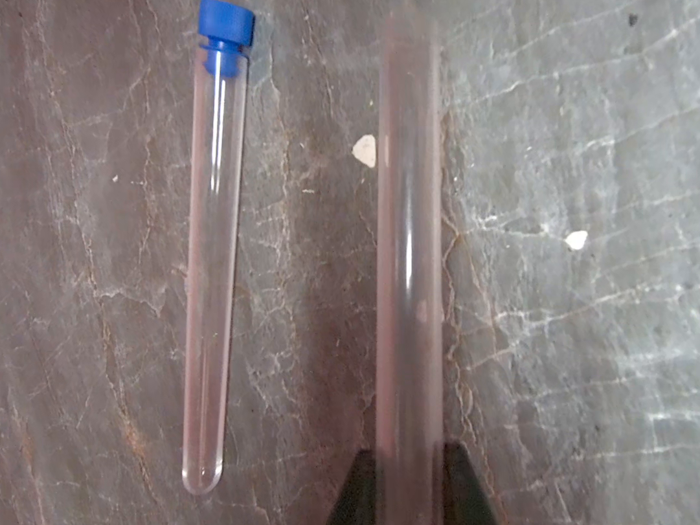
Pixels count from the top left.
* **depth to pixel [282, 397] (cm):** 16
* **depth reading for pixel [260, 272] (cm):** 16
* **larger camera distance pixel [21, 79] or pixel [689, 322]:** pixel [21, 79]
